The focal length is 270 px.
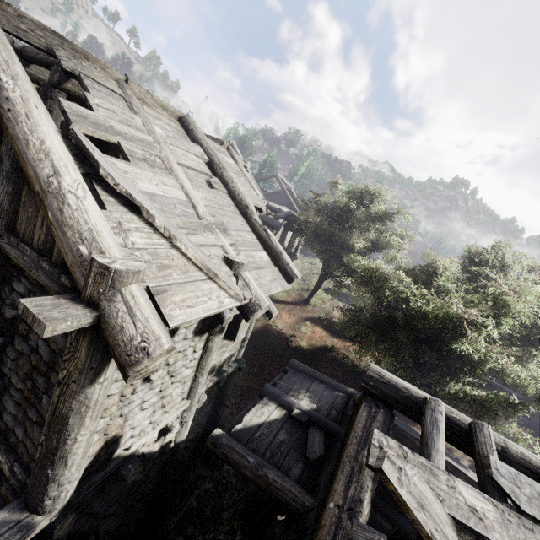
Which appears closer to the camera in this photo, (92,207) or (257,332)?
(92,207)

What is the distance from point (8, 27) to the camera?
15.2ft

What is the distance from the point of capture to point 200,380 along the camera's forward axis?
5.75m

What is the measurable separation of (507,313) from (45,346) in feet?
38.1

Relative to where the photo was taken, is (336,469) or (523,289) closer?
(336,469)

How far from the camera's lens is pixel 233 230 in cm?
644

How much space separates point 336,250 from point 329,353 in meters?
6.29

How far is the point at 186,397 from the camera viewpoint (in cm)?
574

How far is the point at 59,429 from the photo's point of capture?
10.5 ft

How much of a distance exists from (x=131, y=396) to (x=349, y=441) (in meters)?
3.27

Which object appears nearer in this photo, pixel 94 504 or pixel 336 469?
pixel 94 504

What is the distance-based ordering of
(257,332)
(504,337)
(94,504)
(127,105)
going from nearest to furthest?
(94,504) < (127,105) < (504,337) < (257,332)

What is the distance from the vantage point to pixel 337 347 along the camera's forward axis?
54.6 ft

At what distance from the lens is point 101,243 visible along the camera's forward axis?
3.14m

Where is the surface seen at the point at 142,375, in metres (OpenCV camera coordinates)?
(-1.41, 1.17, 2.97)

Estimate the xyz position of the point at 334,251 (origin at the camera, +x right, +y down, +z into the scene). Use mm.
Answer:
(4079, -1200, 17062)

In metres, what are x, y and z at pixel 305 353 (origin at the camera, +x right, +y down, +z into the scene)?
(2.07, 4.80, 15.58)

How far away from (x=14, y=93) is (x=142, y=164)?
6.07 ft

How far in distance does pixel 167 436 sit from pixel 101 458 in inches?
55.8

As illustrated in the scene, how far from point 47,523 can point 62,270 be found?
322 cm

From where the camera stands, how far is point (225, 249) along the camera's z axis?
5.40 m

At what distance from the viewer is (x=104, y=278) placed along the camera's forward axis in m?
2.89

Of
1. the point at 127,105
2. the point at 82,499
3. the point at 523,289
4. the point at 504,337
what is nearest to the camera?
the point at 82,499
